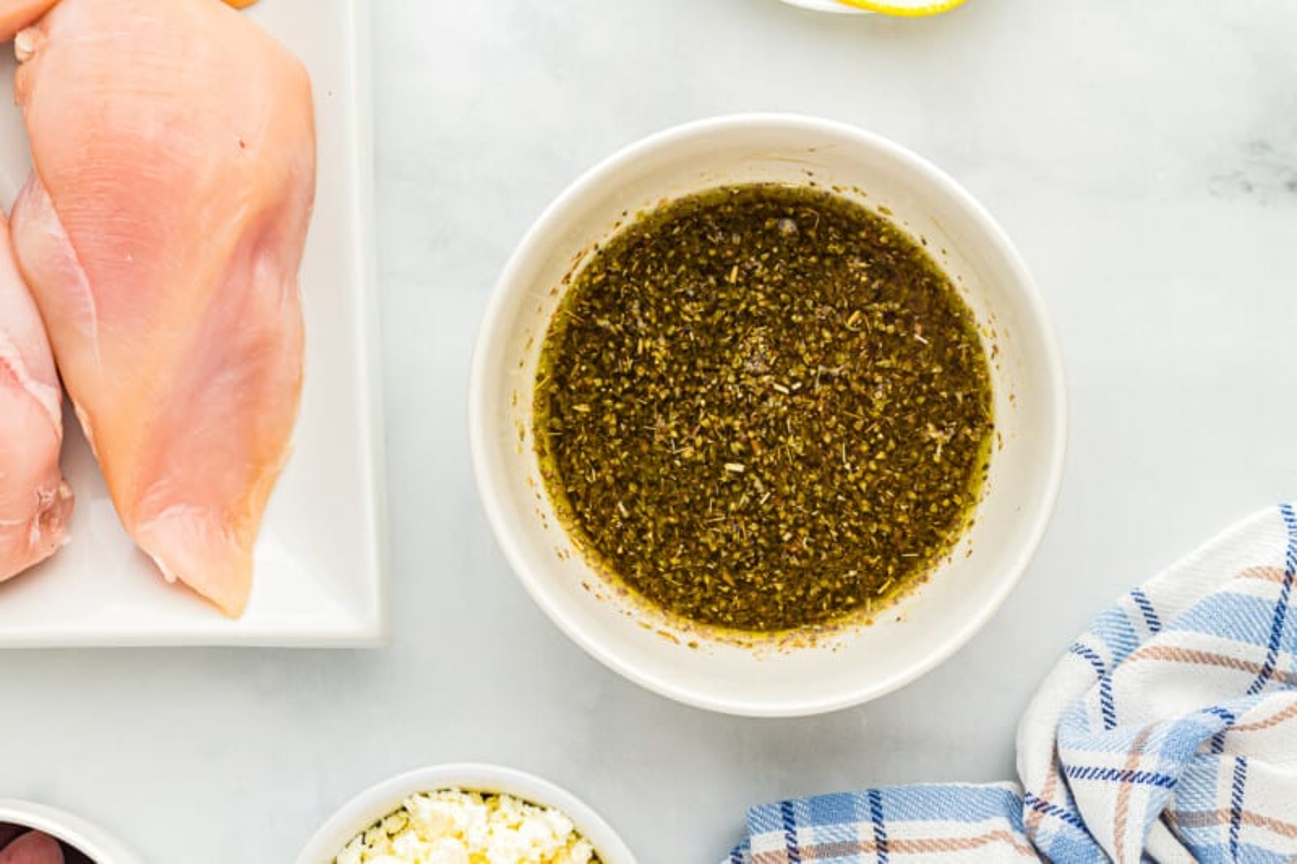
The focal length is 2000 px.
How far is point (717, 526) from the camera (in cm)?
57.0
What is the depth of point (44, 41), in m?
0.562
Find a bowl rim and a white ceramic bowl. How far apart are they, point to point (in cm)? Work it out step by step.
Bowl rim: at (483, 409), depth ≈ 54.5 cm
White ceramic bowl: at (1009, 466), depth ≈ 56.6 cm
Difference in the image plane ≈ 14.8 cm
Depth difference = 56.6 − 54.5 = 2.1 cm
Straight-line distance = √(difference in the image plane² + depth difference²) = √(14.8² + 2.1²) = 14.9 cm
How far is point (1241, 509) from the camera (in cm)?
59.9
